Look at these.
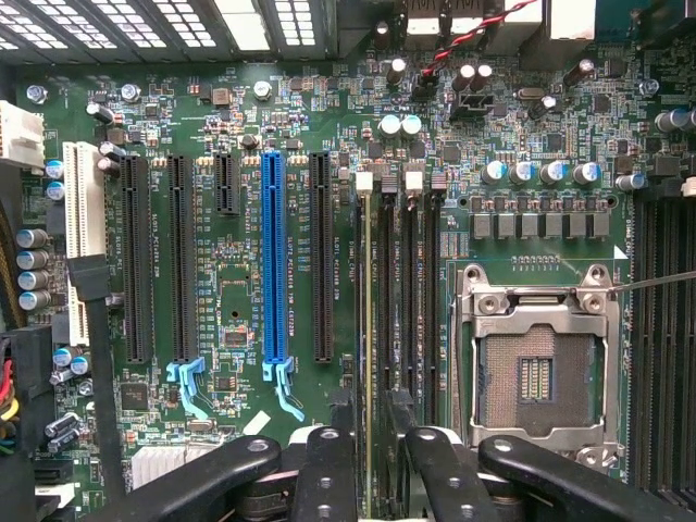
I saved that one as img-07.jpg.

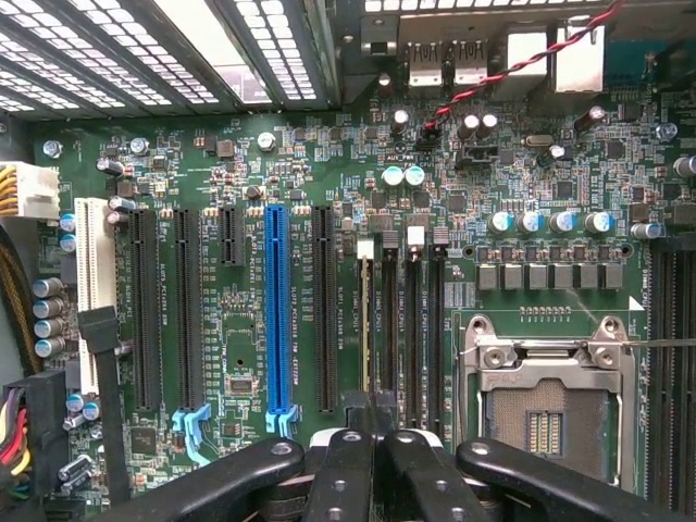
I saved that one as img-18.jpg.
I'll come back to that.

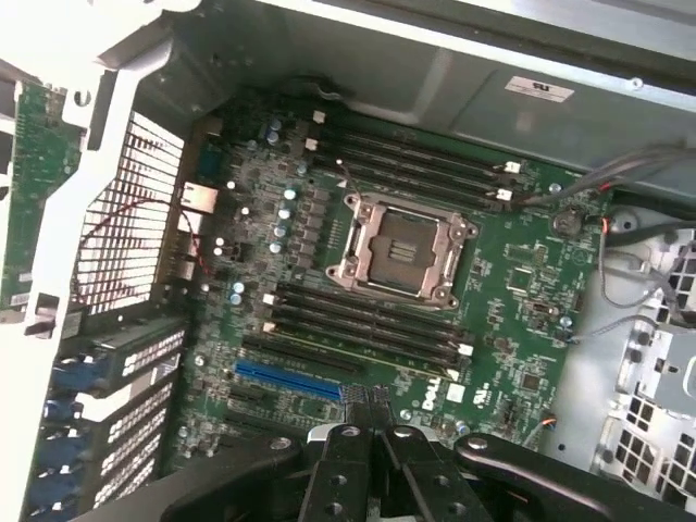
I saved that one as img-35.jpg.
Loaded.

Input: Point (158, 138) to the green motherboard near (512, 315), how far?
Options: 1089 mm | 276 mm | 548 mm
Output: 276 mm
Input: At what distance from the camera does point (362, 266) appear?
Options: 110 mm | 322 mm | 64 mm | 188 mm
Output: 322 mm
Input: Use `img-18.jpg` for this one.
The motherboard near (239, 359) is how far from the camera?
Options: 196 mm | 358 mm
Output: 196 mm
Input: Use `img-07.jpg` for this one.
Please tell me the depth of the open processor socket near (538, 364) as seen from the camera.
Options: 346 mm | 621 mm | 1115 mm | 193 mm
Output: 193 mm
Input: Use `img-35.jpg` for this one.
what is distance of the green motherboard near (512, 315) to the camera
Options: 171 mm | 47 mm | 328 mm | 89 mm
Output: 328 mm
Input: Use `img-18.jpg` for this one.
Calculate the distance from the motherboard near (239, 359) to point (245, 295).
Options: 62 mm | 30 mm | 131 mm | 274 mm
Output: 30 mm
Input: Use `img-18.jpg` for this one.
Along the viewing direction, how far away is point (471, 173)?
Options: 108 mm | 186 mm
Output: 186 mm
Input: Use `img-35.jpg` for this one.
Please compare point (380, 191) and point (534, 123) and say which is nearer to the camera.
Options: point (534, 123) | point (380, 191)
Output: point (534, 123)
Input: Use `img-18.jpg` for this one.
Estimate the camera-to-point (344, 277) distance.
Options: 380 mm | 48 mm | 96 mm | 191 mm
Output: 191 mm
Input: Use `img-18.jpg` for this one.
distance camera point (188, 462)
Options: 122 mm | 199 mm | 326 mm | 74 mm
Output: 199 mm
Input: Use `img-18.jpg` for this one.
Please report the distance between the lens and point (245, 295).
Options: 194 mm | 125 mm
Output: 194 mm
